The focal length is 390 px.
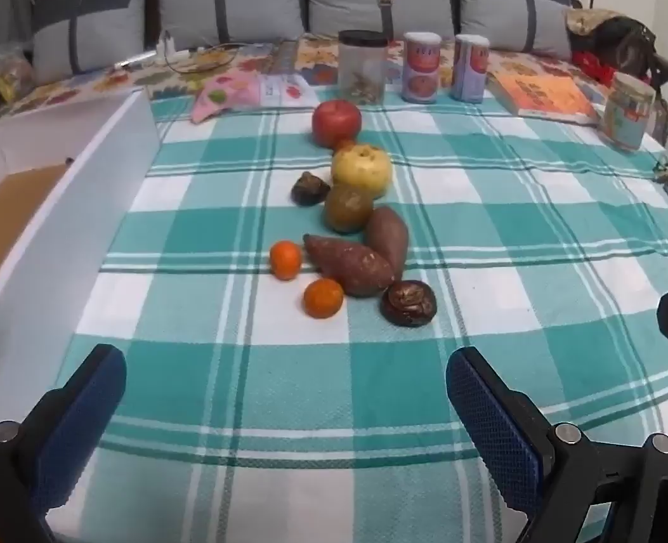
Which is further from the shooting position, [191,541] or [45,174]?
[45,174]

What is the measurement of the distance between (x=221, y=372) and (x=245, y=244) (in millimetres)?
142

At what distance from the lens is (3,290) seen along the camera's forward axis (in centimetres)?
19.5

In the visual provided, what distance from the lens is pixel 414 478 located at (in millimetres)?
225

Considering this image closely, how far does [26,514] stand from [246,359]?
248 millimetres

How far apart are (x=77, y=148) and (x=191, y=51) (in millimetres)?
942

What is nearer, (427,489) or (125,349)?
(427,489)

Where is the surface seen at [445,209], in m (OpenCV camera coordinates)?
(0.123, -0.066, 0.416)

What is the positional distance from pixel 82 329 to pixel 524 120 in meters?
0.707

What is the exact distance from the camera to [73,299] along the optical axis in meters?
0.293

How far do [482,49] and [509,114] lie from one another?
4.88 inches

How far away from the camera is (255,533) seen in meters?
0.198

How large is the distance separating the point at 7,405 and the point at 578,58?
1842mm

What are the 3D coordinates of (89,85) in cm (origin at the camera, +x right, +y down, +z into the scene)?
(-81.2, -62.1, 102.1)

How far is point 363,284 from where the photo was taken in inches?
12.34

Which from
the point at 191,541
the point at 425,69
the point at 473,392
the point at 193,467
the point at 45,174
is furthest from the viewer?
the point at 425,69

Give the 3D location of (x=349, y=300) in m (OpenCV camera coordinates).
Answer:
(0.013, 0.025, 0.328)

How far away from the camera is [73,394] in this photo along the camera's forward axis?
0.076m

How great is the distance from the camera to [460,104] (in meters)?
0.629

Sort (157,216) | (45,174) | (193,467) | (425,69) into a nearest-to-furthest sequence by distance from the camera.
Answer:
1. (193,467)
2. (157,216)
3. (45,174)
4. (425,69)

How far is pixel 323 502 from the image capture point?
0.705 ft

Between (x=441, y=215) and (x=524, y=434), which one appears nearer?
(x=524, y=434)

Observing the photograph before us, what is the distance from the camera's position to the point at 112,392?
0.094m
